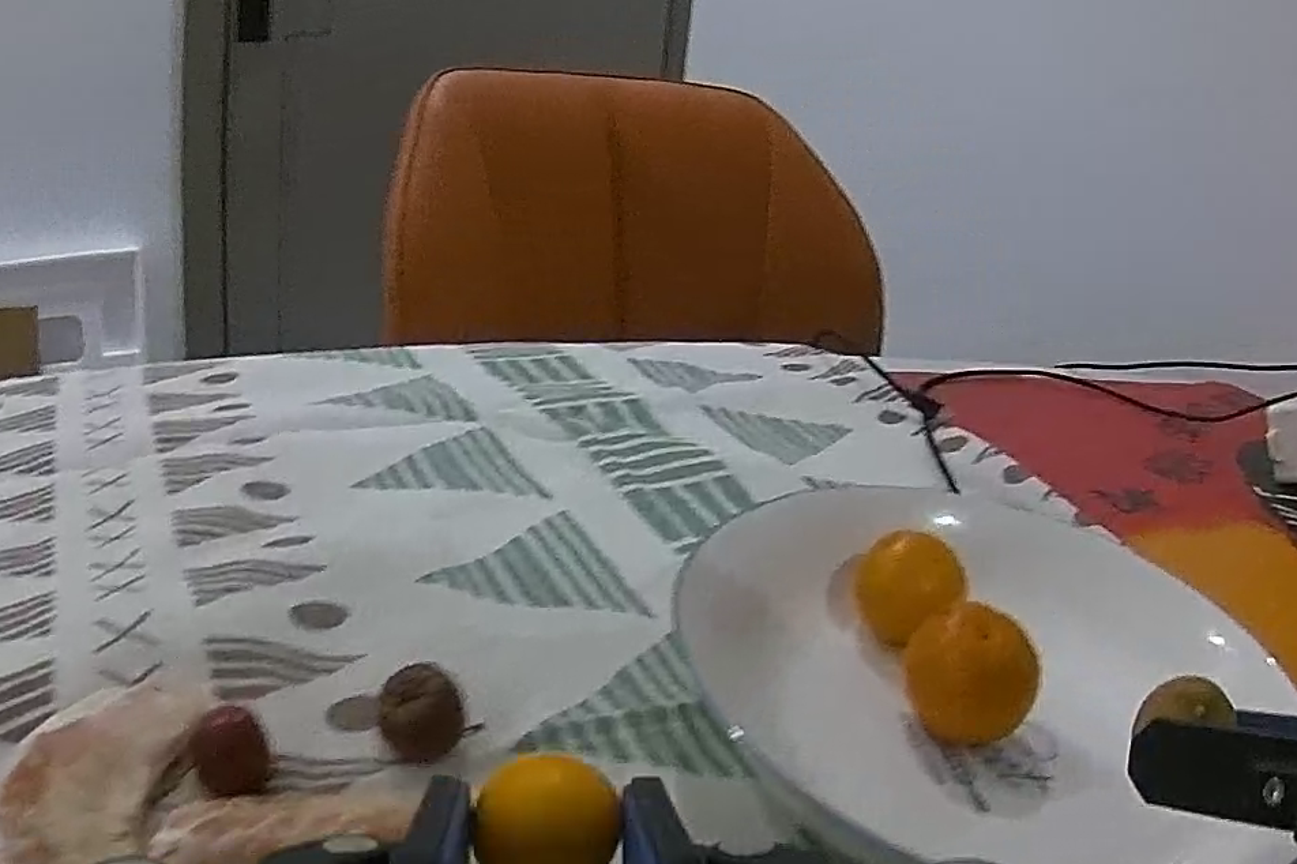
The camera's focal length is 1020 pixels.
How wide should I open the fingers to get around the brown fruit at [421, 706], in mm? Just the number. 23
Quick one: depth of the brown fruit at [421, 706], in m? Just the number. 0.263
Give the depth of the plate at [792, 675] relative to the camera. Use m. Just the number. 0.302
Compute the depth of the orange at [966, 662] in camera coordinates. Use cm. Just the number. 27.1
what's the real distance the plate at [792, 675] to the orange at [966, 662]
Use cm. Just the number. 5.5
